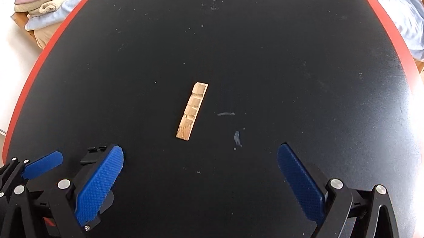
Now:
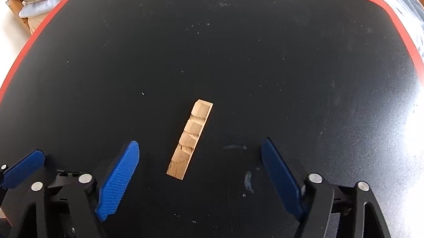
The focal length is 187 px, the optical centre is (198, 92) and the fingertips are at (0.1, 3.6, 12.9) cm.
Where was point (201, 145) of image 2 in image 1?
[201, 113]
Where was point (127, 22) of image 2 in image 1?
[136, 29]
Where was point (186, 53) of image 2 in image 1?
[186, 49]
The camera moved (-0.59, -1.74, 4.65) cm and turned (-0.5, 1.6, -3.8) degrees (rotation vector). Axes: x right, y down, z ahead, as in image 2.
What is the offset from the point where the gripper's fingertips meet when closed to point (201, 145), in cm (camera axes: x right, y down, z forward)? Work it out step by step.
Same point in image 1: (201, 113)
Lens distortion: small
With the camera's turn undone = (201, 113) rotated by (0.5, -1.6, 3.8) degrees = (194, 111)
Disparity in y = 111 - 145 = -34 px
Pixels from centre = 111 - 92 = 19 px
Depth = (focal length * move down - pixels from centre * move ahead) / disparity = (187 * (-1.74) - 19 * 4.65) / (-34) = (-325.38 - 88.35) / (-34) = -413.73 / (-34) = 12.2 cm
Right of the camera = (x - centre x) * depth / focal length = (201 - 198) * 12.2 / 187 = 0.2 cm
Down from the camera = (y - centre y) * depth / focal length = (145 - 92) * 12.2 / 187 = 3.5 cm
From the fingertips = (right, down, depth) - fingertips = (0.2, 3.5, 12.2) - (0.1, 3.6, 12.9) = (0.1, -0.1, -0.7) cm
Between the fingers? yes
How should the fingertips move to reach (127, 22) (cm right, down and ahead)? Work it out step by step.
Same point in image 1: (136, 29)
Lens distortion: too large to triangulate
Depth ≈ 20.4 cm
Right of the camera ≈ -8.7 cm
Down from the camera ≈ -8.6 cm
From the fingertips = (right, down, depth) - fingertips = (-8.7, -8.6, 20.4) - (0.1, 3.6, 12.9) = (-8.8, -12.2, 7.5) cm
Between the fingers? no
